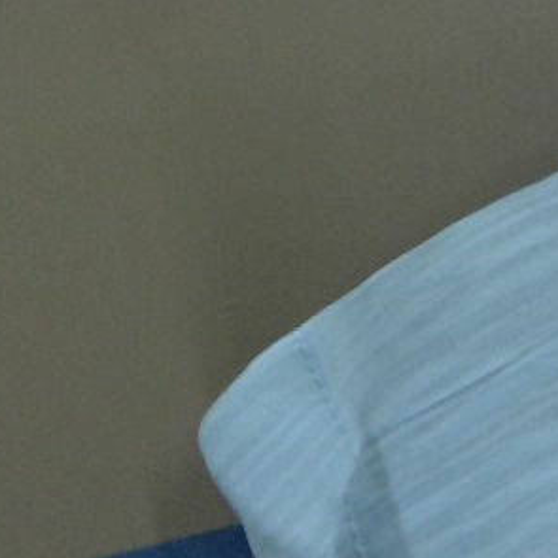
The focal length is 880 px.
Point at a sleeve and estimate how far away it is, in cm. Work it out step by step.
Pixel: (279, 447)
Endpoints: (233, 507), (358, 445)
Span in the image = sqrt((358 - 233)^2 + (507 - 445)^2) = 140 px
Actual span ≈ 2.5 cm
Distance = focal length * actual span / span in the image = 880 * 2.5 / 140 = 15.7 cm
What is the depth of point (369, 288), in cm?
16.6
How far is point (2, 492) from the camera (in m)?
0.161
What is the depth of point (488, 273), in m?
0.166
